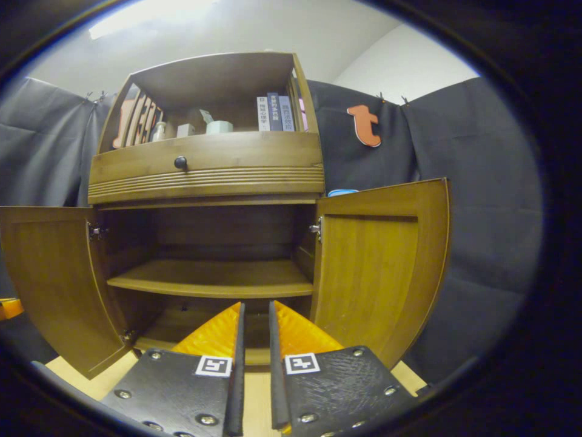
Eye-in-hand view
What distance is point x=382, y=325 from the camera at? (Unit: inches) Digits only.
7
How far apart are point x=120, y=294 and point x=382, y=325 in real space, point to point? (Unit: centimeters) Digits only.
60
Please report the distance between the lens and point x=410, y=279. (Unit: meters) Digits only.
0.15
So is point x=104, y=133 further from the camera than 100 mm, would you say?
yes
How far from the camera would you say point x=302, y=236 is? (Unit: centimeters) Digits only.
52
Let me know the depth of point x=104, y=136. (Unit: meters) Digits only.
0.30
